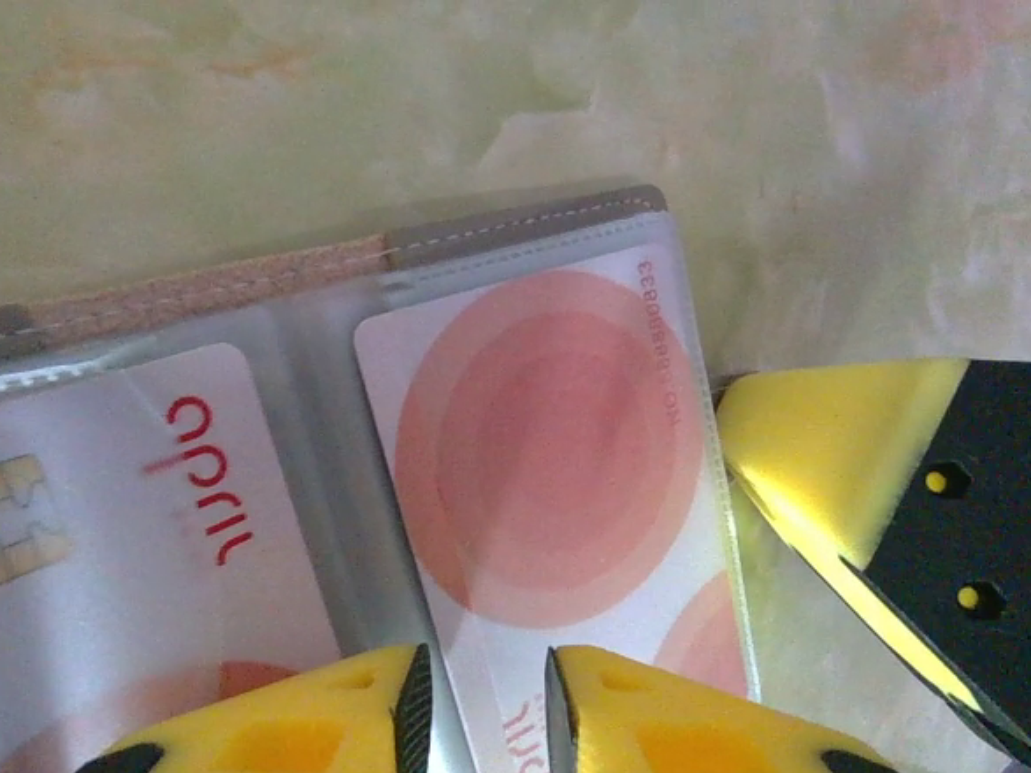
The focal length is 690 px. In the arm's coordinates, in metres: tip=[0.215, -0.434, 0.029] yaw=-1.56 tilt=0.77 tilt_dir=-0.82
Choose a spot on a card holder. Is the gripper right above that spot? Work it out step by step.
Card holder: at (290, 315)
Spot straight below the gripper: (470, 629)
Gap right in the image ≈ -0.027 m
Gap up in the image ≈ 0.042 m
Image right, in the arm's axes = (cos(yaw), sin(yaw)) = (cos(-1.56), sin(-1.56)) = (0.011, -1.000)
Image up, in the arm's axes = (-sin(yaw), cos(yaw)) = (1.000, 0.011)
Move = gap right · image right + gap up · image up = -0.027 · (0.011, -1.000) + 0.042 · (1.000, 0.011) = (0.042, 0.027) m
New position = tip + move = (0.215, -0.434) + (0.042, 0.027) = (0.257, -0.407) m
Length of the move = √(0.042² + 0.027²) = 0.050 m
Lined up (within 0.02 m)? 0.050 ≥ 0.02, so no
